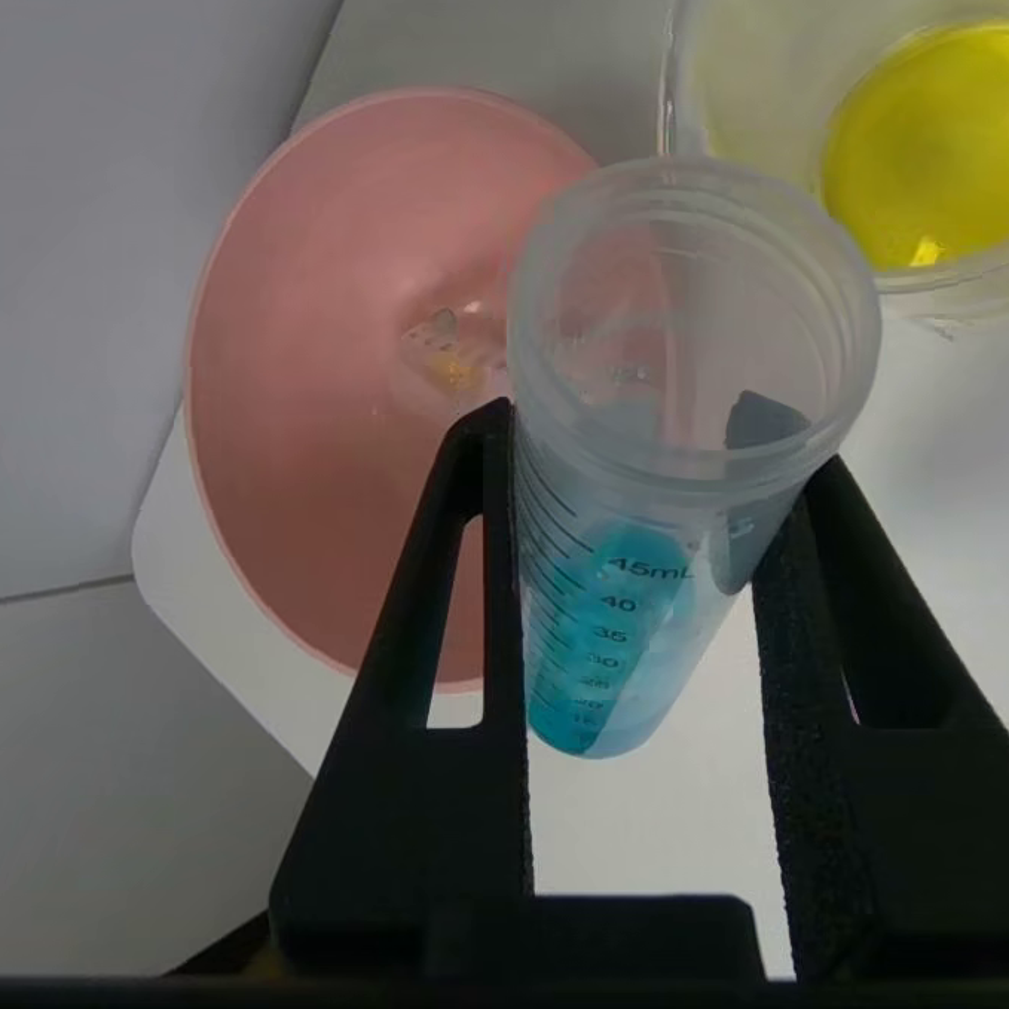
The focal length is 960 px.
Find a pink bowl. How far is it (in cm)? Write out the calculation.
Pixel: (379, 223)
Endpoints: (235, 566), (460, 89)
Size in the image = √((460 - 235)² + (566 - 89)²) = 527 px
Real size ≈ 14.2 cm
Distance from the camera = focal length × real size / size in the image = 960 × 14.2 / 527 = 25.9 cm
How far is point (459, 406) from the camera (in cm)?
31.2
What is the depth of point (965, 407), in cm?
25.3
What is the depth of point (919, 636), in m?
0.09
